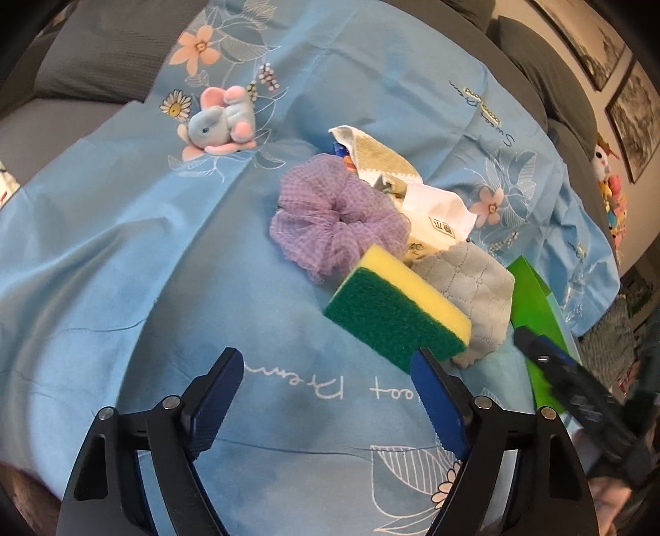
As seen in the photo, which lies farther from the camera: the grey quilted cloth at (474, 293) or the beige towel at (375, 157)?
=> The beige towel.
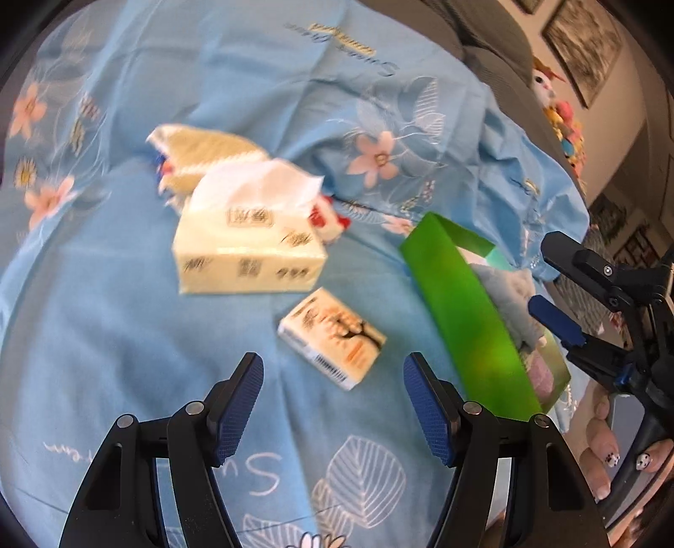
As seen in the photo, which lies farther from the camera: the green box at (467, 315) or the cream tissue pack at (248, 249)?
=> The green box.
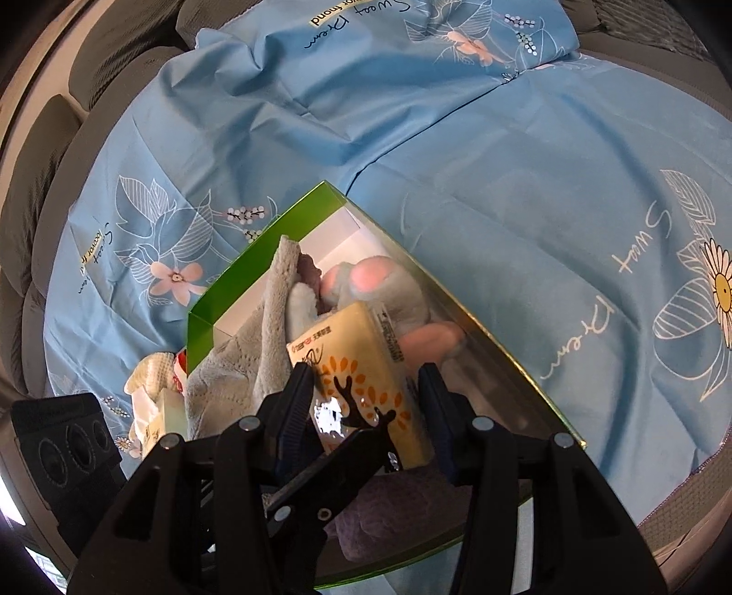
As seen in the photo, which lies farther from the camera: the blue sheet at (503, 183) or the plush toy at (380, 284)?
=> The blue sheet.
